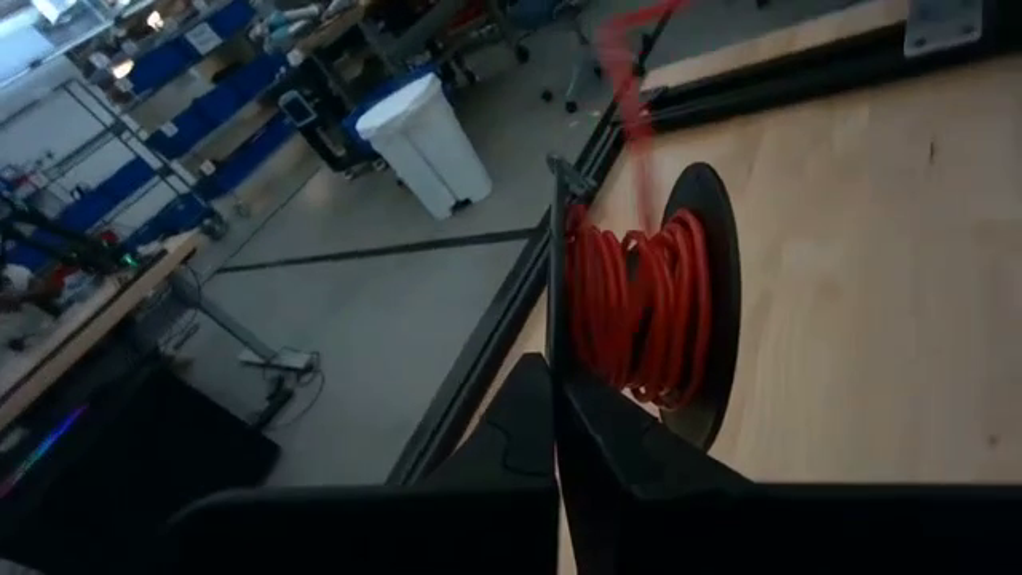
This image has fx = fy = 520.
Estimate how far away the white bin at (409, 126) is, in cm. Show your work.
Actual size ≈ 60.5 cm
Edge pixels: (392, 94), (451, 207)
Size in pixels = sqrt((451 - 392)^2 + (207 - 94)^2) = 127 px
Distance = focal length * actual size / size in pixels = 520 * 60.5 / 127 = 247.7 cm
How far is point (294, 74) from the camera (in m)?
3.39
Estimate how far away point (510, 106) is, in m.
3.38
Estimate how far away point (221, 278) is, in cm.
409.0
